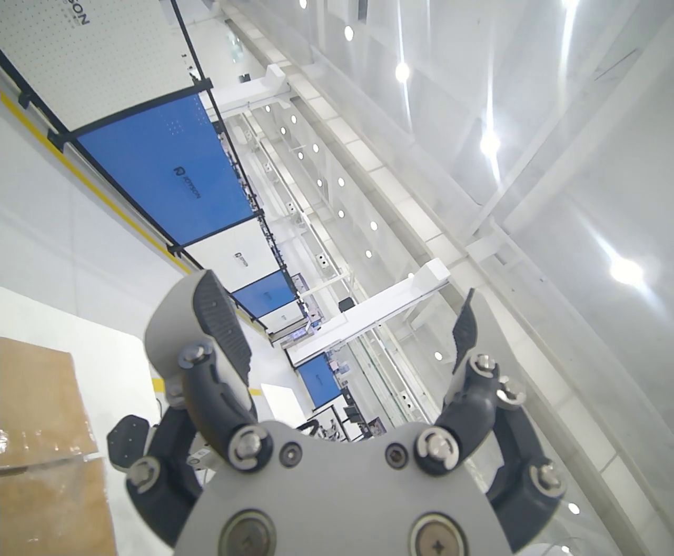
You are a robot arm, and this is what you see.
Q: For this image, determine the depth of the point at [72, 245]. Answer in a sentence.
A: The distance between the lens and the point at [72, 245] is 1.41 m.
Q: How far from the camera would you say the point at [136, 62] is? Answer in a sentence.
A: The point at [136, 62] has a depth from the camera of 1.48 m.
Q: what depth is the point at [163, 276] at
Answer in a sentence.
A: Seen from the camera, the point at [163, 276] lies at a depth of 2.39 m.
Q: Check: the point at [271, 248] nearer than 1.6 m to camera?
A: no
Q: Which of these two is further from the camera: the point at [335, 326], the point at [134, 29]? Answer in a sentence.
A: Between the point at [335, 326] and the point at [134, 29], the one lying at greater depth is the point at [335, 326].
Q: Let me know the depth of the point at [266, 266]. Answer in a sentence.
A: The camera sees the point at [266, 266] at a depth of 4.01 m.
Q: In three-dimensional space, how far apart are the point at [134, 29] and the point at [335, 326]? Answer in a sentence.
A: The 3D distance between the point at [134, 29] and the point at [335, 326] comes to 6.28 m.
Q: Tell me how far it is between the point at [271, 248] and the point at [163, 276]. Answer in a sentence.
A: From the point at [271, 248] to the point at [163, 276] it is 1.54 m.
